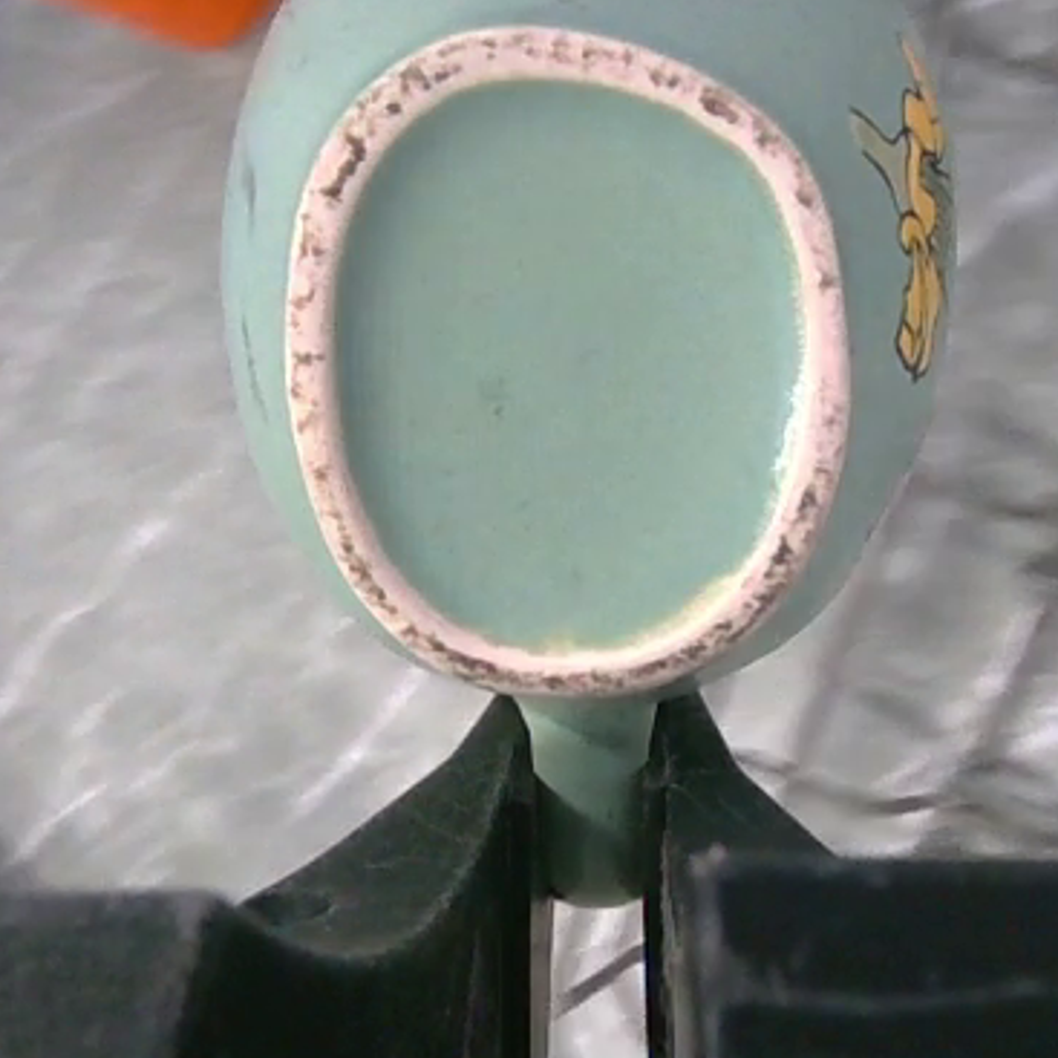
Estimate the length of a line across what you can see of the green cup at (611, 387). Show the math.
True size ≈ 5.7 cm
Opposite edges: (237, 387), (932, 387)
Size in pixels = 932 - 237 = 695 px
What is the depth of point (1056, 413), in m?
0.301
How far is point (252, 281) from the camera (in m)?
0.089
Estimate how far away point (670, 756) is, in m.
0.109
